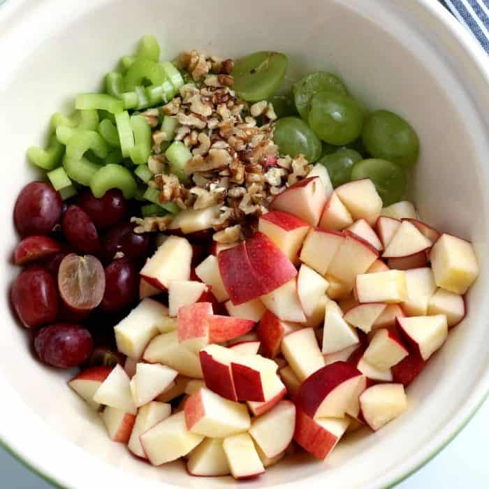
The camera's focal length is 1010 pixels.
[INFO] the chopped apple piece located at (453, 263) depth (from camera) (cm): 36.8
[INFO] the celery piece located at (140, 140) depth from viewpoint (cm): 39.6
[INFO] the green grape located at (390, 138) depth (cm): 40.2
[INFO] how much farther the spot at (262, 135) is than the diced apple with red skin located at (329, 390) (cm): 5.4
